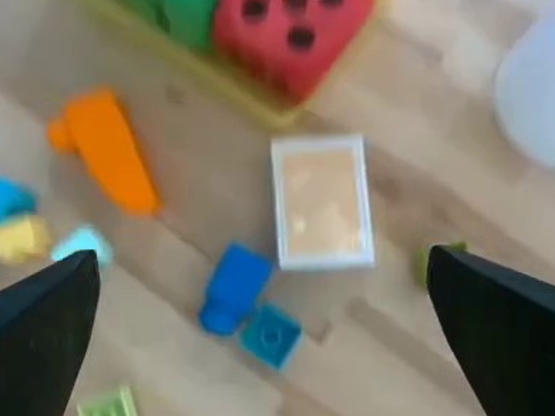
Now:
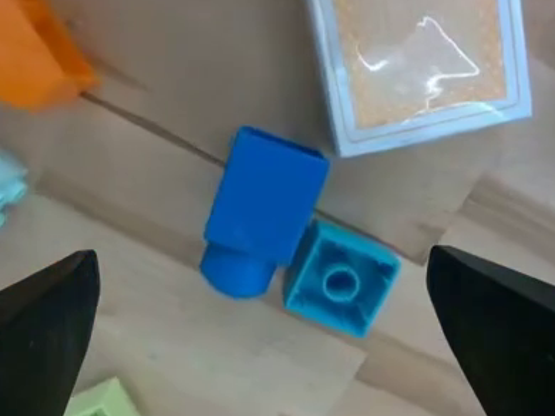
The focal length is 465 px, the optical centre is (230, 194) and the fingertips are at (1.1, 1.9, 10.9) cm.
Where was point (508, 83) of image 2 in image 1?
[363, 244]
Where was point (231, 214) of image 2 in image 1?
[221, 283]
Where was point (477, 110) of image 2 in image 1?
[347, 255]
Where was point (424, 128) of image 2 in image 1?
[321, 260]
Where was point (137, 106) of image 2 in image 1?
[180, 227]
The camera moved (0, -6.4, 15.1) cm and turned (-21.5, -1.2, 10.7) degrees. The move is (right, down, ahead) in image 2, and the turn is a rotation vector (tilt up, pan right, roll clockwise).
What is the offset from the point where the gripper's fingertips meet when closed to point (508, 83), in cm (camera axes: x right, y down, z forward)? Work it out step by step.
Match in image 1: (363, 244)
Lens distortion: small
Without the rotation = (363, 244) rotated by (21.5, 1.2, -10.7) degrees = (370, 39)
Shift in x = 370 - 508 = -138 px
Pixels from centre = 370 - 230 = 140 px
Depth = (focal length · move right - pixels from centre · move ahead) / shift = (465 · 0 - 140 · 15.1) / (-138) = (0 - 2114) / (-138) = -2114 / (-138) = 15.3 cm
Right of the camera ≈ 9.3 cm
Down from the camera ≈ -3.7 cm
From the fingertips = (right, down, depth) - fingertips = (9.3, -3.7, 15.3) - (1.1, 1.9, 10.9) = (8.2, -5.6, 4.4) cm
Between the fingers? no
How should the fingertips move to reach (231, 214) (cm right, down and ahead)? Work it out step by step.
Match in image 1: (221, 283)
Lens distortion: small
Without the rotation = (221, 283) rotated by (21.5, 1.2, -10.7) degrees = (231, 107)
Shift in y = 107 - 214 = -107 px
Pixels from centre = 107 - 194 = -87 px
Depth = (focal length · move down - pixels from centre · move ahead) / shift = (465 · (-6.4) - (-87) · 15.1) / (-107) = (-2976 - (-1313.7)) / (-107) = -1662.3 / (-107) = 15.5 cm
Right of the camera = (x - centre x) · depth / focal length = (231 - 230) · 15.5 / 465 = 0.0 cm
Down from the camera = (y - centre y) · depth / focal length = (214 - 194) · 15.5 / 465 = 0.7 cm
From the fingertips = (right, down, depth) - fingertips = (0.0, 0.7, 15.5) - (1.1, 1.9, 10.9) = (-1.1, -1.2, 4.6) cm
Between the fingers? no
